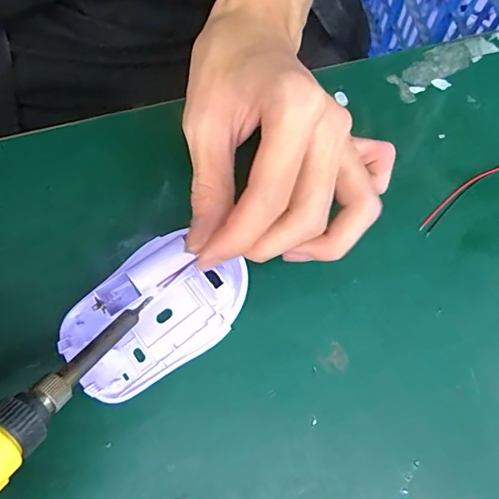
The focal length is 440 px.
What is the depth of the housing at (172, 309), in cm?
21.7
